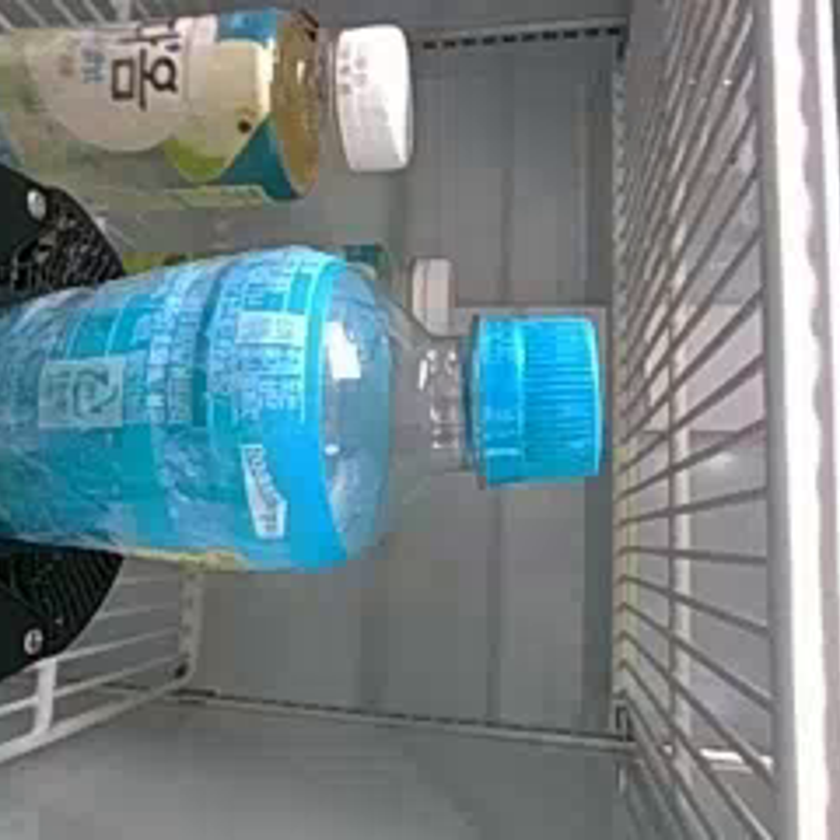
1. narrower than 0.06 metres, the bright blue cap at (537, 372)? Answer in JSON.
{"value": true}
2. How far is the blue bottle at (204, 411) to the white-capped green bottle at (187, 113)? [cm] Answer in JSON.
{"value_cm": 12.5}
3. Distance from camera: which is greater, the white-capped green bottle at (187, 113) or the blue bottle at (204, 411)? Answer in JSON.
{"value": "white-capped green bottle"}
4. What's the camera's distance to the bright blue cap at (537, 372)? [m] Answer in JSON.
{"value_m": 0.140}
